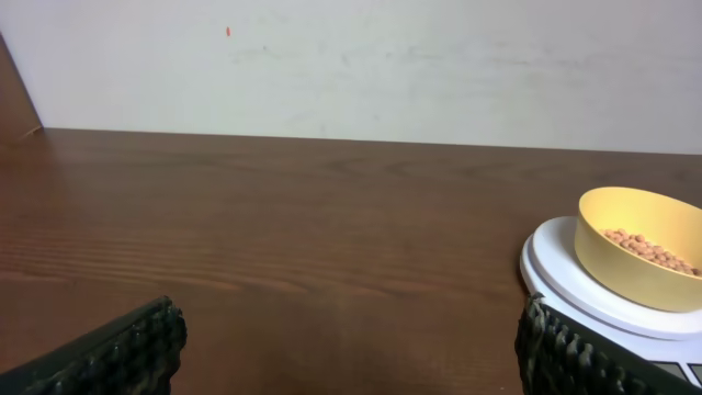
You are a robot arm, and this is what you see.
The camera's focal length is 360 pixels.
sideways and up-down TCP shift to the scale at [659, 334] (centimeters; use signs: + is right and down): [22, 13]
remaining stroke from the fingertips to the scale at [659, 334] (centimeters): 12
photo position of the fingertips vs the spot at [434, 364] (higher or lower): higher
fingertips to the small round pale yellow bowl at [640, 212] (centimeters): 35
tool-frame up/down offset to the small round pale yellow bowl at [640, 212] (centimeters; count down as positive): 8
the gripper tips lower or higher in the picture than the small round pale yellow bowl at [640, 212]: lower
